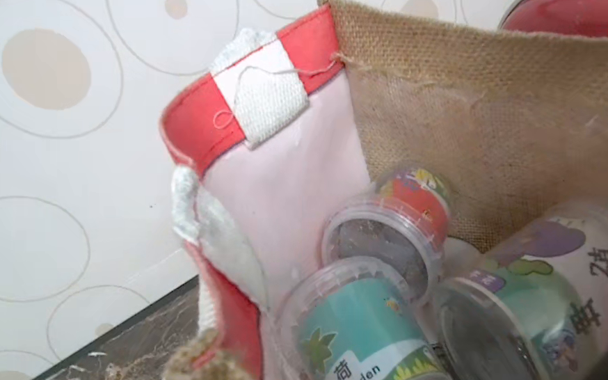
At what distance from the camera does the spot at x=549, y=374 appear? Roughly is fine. Around 6 inches.
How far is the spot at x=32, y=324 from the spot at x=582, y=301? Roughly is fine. Around 20 inches.
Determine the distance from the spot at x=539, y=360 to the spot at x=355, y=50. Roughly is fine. Around 7 inches.
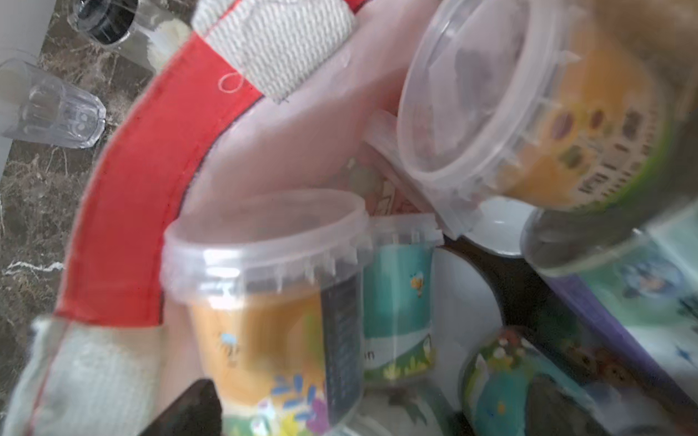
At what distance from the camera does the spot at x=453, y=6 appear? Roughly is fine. Around 4 inches.
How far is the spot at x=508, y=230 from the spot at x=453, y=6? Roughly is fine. Around 5 inches.
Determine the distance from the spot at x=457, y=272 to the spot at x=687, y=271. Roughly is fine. Around 4 inches.
